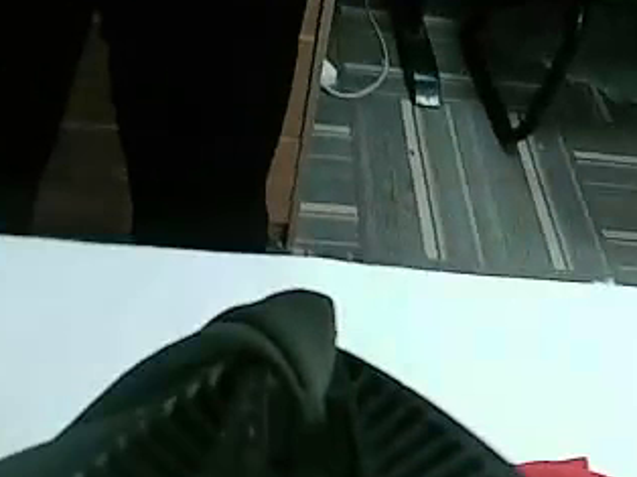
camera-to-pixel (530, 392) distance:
0.523 m.
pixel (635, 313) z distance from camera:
0.579 m.
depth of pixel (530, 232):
1.771 m.
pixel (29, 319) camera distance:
0.518 m.
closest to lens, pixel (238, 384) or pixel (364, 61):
Pixel (238, 384).
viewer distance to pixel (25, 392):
0.484 m.
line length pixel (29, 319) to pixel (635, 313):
0.369 m.
